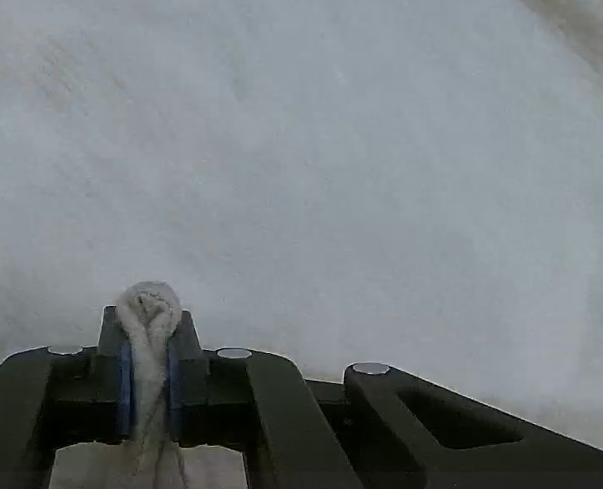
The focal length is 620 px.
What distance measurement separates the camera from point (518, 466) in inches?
3.00

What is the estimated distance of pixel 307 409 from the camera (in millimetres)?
91

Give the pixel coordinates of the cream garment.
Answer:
[150, 306]

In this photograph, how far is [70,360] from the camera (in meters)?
0.101

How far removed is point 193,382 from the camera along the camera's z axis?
0.108 meters

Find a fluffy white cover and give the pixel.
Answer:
(83, 44)

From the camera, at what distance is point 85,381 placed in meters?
0.099
